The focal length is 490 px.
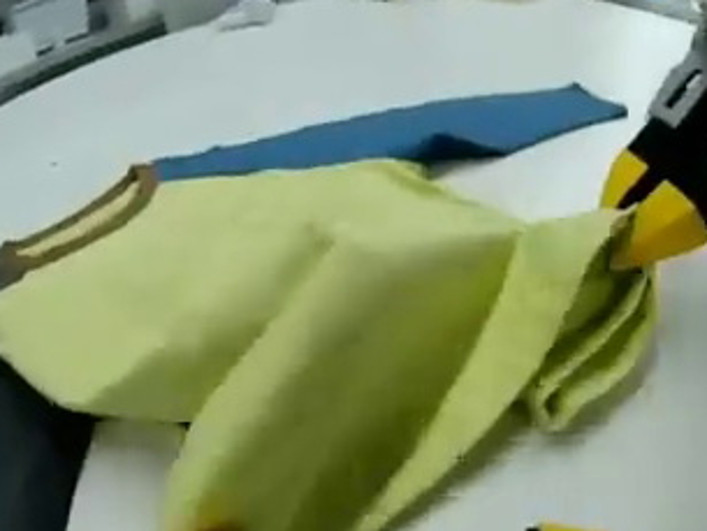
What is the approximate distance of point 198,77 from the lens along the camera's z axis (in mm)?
617

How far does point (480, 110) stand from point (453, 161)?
0.119m

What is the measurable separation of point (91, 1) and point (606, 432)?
9.612 feet

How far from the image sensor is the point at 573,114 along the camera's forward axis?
42.5 centimetres

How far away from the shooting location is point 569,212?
287 millimetres

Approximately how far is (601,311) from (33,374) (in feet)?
0.801

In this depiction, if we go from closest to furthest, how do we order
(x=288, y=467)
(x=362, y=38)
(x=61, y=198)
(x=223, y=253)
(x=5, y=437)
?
(x=288, y=467) → (x=5, y=437) → (x=223, y=253) → (x=61, y=198) → (x=362, y=38)

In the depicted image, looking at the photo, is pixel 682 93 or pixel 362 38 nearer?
pixel 682 93

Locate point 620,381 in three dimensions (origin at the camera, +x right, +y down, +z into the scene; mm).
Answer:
(111, 47, 180)

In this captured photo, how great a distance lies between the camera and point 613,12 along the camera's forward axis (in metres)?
1.236

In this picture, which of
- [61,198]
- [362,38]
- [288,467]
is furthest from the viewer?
[362,38]

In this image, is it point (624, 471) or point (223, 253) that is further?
point (223, 253)

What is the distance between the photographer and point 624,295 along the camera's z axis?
7.36 inches

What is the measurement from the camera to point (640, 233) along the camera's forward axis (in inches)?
6.91

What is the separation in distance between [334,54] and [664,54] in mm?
629

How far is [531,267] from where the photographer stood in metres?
0.180

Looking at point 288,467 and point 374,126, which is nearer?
point 288,467

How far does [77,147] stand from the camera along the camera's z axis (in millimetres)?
458

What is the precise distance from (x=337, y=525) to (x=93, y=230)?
0.851 feet

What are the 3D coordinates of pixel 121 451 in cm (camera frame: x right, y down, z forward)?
(-9.4, 7.1, 17.1)

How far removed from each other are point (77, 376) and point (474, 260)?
15.9 cm

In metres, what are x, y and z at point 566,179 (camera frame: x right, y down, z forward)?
(0.149, -0.063, 0.321)

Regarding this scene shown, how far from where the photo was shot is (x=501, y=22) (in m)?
0.887
